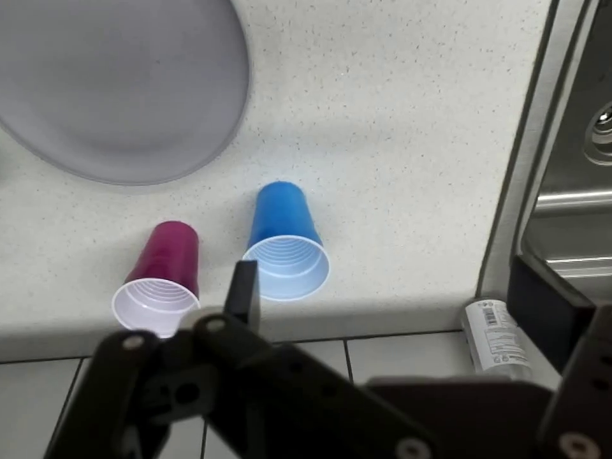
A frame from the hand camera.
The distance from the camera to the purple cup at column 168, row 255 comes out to 481 mm.
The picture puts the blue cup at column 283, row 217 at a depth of 461 mm.
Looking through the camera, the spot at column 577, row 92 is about 486 mm away.
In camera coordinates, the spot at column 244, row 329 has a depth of 114 mm.
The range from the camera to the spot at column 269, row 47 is 440 mm.
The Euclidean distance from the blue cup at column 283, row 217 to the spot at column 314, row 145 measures 96 mm.
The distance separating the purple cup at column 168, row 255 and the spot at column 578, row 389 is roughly 439 mm.
